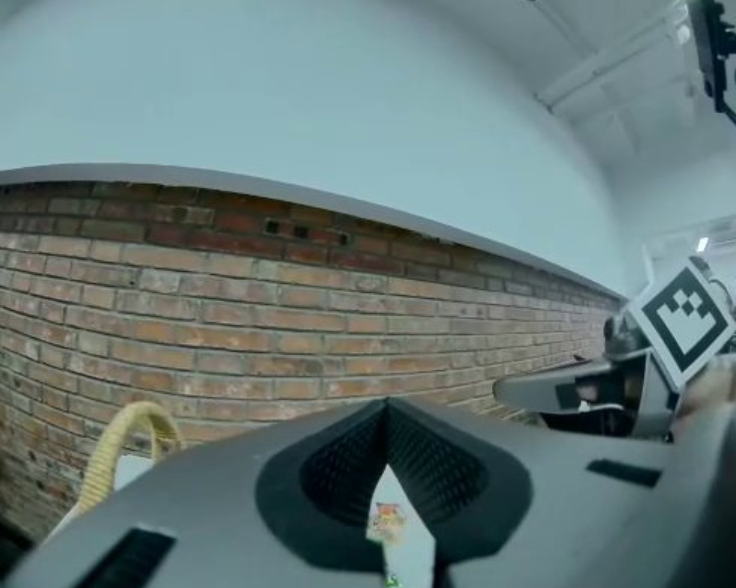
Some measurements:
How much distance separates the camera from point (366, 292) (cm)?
64.6 cm
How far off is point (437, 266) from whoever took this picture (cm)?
74.8 cm
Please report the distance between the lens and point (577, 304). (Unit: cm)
119.4 cm
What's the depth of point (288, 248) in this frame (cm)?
57.8 cm
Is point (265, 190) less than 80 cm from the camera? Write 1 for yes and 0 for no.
1
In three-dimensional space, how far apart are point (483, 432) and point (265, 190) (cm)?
57.8 cm
